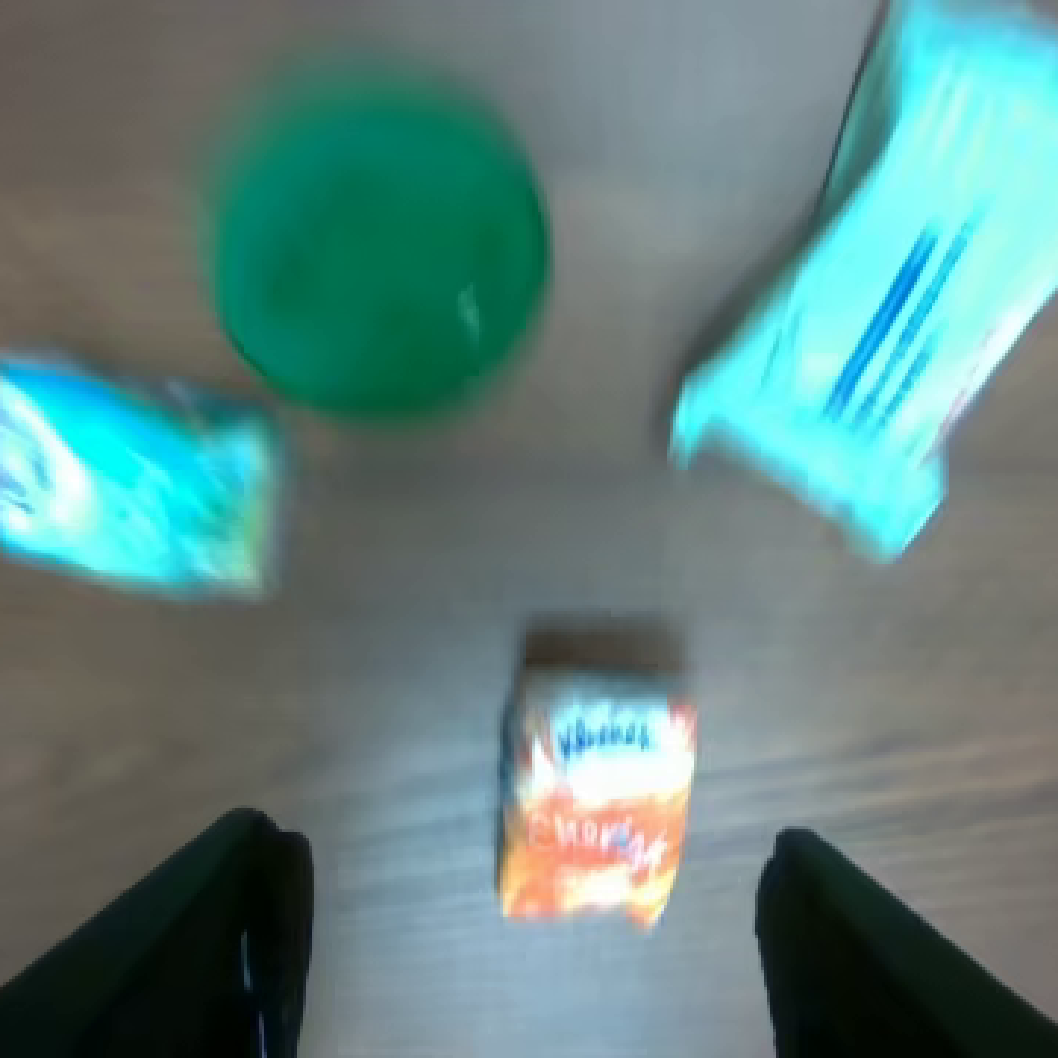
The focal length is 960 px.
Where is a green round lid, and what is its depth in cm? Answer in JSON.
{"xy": [371, 236], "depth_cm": 17.3}
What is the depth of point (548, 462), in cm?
26.9
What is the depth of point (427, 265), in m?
0.17
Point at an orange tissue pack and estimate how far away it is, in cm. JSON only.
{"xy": [601, 724], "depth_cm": 25.4}
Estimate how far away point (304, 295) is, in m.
0.17
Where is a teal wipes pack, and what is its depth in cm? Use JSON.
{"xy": [130, 468], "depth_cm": 24.2}
